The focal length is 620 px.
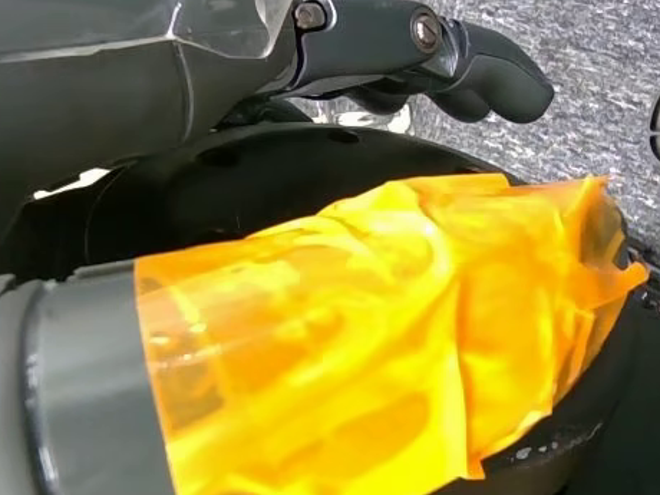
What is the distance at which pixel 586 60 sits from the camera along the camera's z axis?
0.80 meters

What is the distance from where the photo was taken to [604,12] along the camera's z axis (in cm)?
76.8

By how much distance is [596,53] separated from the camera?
2.599ft

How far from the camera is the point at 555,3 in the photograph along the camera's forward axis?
81.9cm
